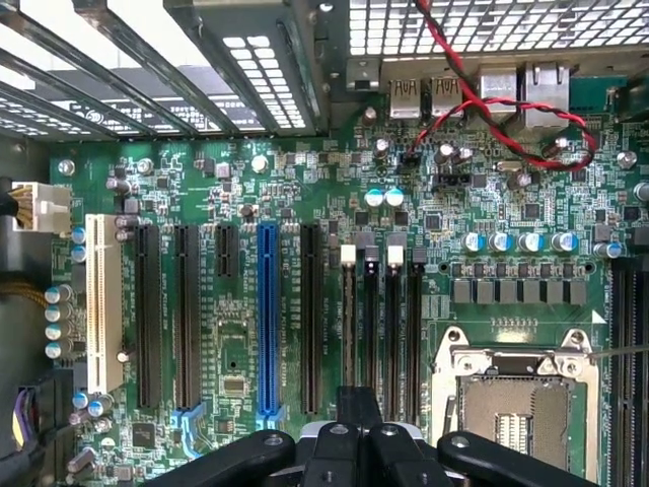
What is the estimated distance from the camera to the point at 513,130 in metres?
0.170

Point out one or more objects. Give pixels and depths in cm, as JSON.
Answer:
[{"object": "open processor socket", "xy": [517, 401], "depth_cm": 18.7}]

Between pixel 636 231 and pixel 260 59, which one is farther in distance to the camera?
pixel 636 231

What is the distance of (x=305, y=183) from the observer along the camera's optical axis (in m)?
0.195

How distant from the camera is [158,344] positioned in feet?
0.653

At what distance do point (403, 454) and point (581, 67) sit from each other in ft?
0.541

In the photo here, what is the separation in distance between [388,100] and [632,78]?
10.4 centimetres

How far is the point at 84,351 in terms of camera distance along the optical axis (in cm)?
20.5

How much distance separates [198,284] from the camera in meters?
0.200

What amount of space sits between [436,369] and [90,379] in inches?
6.52

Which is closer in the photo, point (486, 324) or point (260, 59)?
point (260, 59)

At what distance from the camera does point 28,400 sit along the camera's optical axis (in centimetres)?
17.7

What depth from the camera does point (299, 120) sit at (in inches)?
6.68

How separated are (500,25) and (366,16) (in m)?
0.046

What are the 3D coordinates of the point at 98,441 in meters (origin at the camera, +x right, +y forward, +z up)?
(-0.117, 0.205, -0.101)

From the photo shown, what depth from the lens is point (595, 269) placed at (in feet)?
0.607

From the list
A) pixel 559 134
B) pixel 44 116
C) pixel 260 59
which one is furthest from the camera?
pixel 559 134

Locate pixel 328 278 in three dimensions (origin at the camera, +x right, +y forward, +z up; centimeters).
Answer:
(0.2, 19.5, -1.5)
